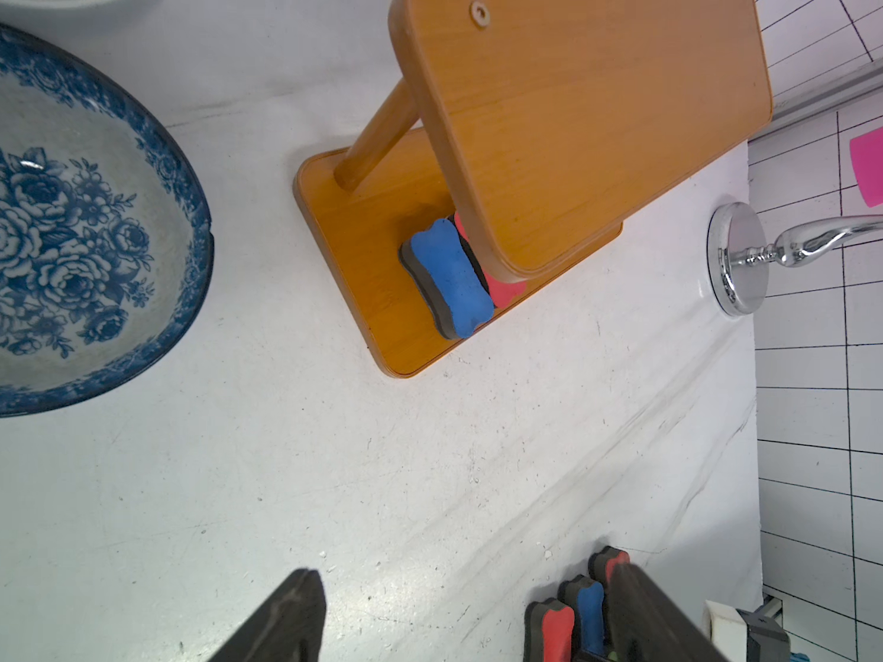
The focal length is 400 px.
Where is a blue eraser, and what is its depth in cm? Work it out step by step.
Position in the image: (452, 276)
Edge pixels: (423, 232), (475, 329)
Span in the image = √((475 − 423)² + (329 − 232)²) = 110 px
Actual span ≈ 6.7 cm
Depth = focal length × actual span ÷ span in the image = 400 × 6.7 ÷ 110 = 24.4 cm
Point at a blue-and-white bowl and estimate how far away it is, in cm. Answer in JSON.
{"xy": [21, 214], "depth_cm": 16.2}
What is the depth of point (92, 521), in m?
0.177
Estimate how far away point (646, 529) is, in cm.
42.3
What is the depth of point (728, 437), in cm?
54.1
